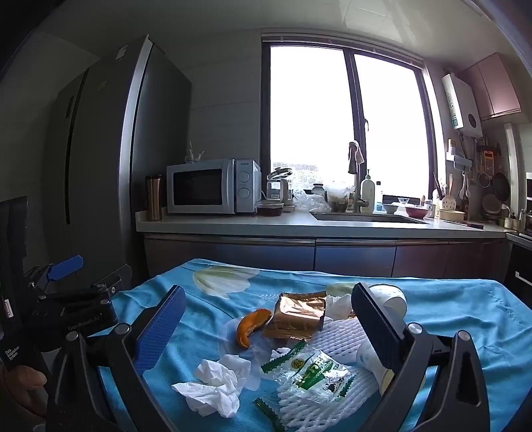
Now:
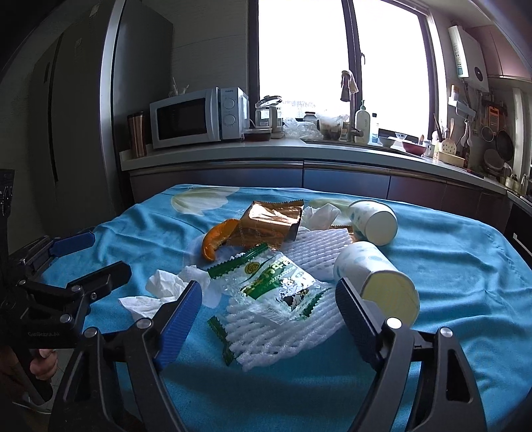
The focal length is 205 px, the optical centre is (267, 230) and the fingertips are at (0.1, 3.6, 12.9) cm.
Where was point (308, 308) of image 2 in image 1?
[343, 391]
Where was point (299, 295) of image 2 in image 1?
[338, 383]
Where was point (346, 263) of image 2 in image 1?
[369, 353]
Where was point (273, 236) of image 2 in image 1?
[304, 329]
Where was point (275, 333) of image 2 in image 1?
[320, 411]
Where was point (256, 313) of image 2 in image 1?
[302, 397]
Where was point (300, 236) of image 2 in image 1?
[325, 326]
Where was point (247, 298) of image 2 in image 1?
[301, 389]
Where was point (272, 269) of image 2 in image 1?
[315, 364]
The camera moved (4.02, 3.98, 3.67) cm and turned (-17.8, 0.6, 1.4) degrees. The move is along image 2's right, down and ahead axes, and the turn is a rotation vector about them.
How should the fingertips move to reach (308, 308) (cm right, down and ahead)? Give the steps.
Match in image 1: (343, 391)
Lens distortion: too large to triangulate
Depth: about 12.1 cm
Right of the camera: about 2.6 cm
Down from the camera: about 5.0 cm
From the fingertips = (right, down, depth) - fingertips = (2.6, 5.0, 12.1) - (0.1, 3.6, 12.9) = (2.5, 1.4, -0.8) cm
Between the fingers? maybe
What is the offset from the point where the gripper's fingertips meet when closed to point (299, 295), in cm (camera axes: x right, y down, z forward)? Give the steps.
Match in image 1: (338, 383)
Lens distortion: too large to triangulate
Depth: about 12.4 cm
Right of the camera: about 2.0 cm
Down from the camera: about 4.1 cm
From the fingertips = (right, down, depth) - fingertips = (2.0, 4.1, 12.4) - (0.1, 3.6, 12.9) = (1.9, 0.5, -0.5) cm
Between the fingers? yes
